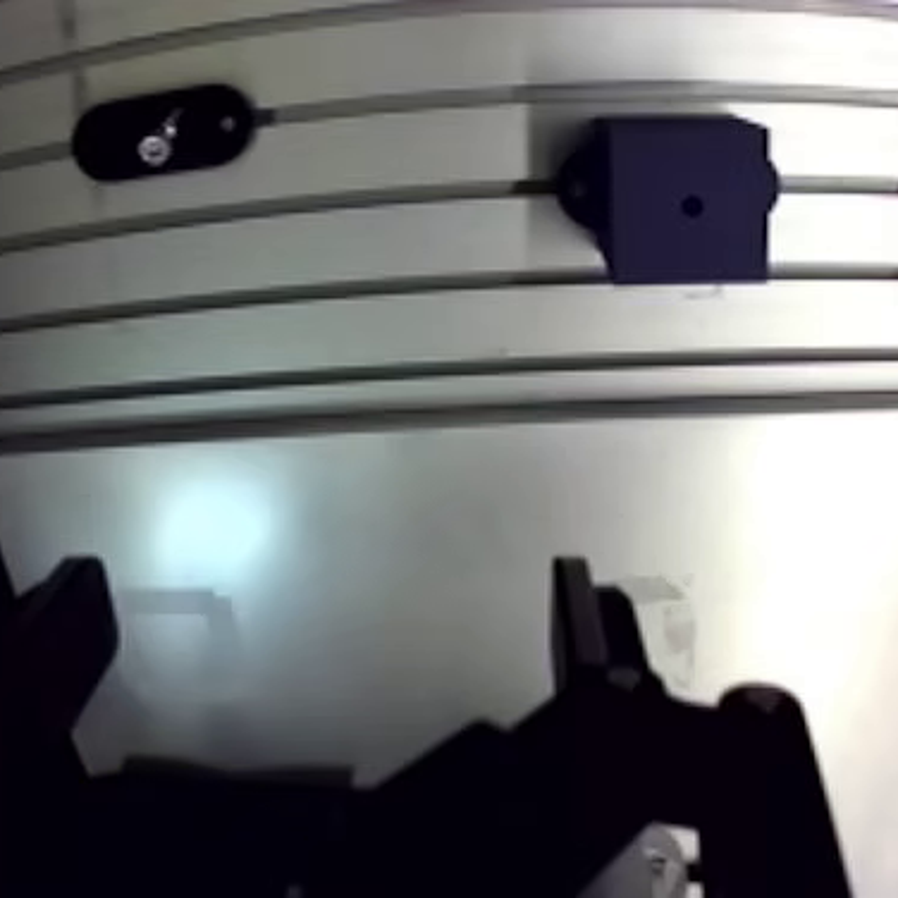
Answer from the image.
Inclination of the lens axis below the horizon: 67 deg
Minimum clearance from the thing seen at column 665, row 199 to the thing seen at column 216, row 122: 15.9cm
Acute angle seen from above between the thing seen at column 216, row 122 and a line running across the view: 4 deg
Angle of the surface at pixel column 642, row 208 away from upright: 89 deg
